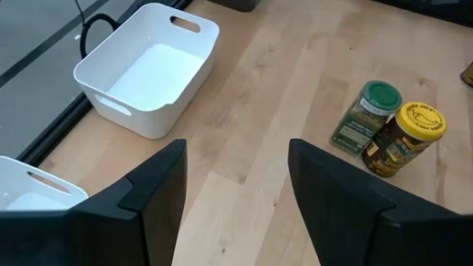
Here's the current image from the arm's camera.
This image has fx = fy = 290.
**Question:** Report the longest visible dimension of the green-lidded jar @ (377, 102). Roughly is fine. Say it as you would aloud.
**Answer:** Eleven centimetres.

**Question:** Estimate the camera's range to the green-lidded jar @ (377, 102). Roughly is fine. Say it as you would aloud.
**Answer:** Thirty-four centimetres.

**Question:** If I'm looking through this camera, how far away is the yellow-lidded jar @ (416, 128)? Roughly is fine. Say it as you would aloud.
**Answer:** Thirty-two centimetres.

